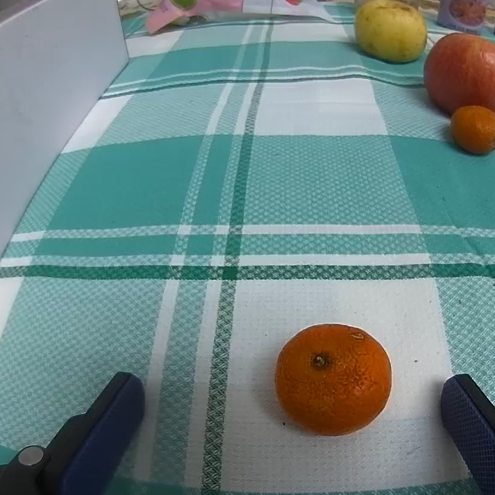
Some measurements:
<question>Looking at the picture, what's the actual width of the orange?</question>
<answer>3.2 cm</answer>
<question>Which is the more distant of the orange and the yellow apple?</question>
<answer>the yellow apple</answer>
